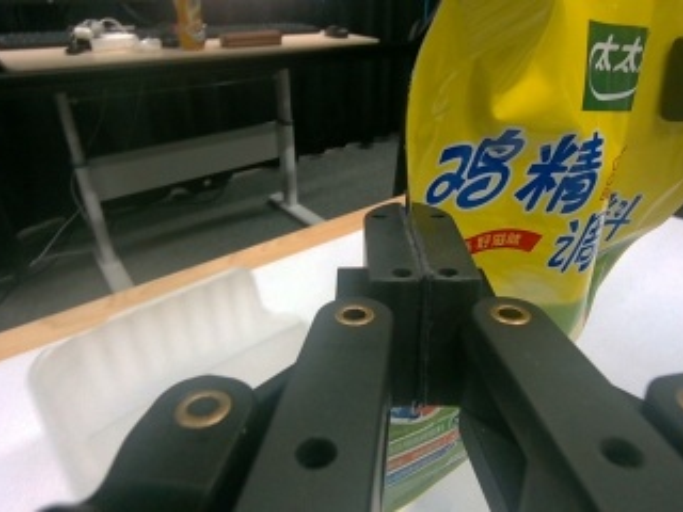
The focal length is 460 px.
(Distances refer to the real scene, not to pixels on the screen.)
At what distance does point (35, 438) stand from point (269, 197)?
176.3cm

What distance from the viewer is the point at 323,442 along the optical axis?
5.2cm

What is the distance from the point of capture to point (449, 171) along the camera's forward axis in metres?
0.109

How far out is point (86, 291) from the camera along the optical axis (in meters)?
1.545

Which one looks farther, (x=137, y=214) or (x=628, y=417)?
(x=137, y=214)

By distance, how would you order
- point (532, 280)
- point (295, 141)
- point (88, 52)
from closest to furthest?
point (532, 280)
point (88, 52)
point (295, 141)

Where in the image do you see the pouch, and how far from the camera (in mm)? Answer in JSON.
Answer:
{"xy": [530, 161], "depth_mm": 107}

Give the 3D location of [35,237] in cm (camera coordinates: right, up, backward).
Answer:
(-107.5, 6.4, -168.8)

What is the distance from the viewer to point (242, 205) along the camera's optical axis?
201.6 cm

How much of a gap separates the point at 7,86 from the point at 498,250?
1097 millimetres

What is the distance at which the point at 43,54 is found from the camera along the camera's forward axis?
112.6cm

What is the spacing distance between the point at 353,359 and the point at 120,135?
1907 mm

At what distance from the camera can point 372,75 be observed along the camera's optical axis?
2406 mm

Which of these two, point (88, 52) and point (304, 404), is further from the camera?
point (88, 52)

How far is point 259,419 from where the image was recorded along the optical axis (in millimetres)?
61

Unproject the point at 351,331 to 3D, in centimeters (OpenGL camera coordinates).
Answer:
(0.2, -1.2, -7.2)

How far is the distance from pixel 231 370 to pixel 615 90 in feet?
0.750

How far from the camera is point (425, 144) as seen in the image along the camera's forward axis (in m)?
0.106
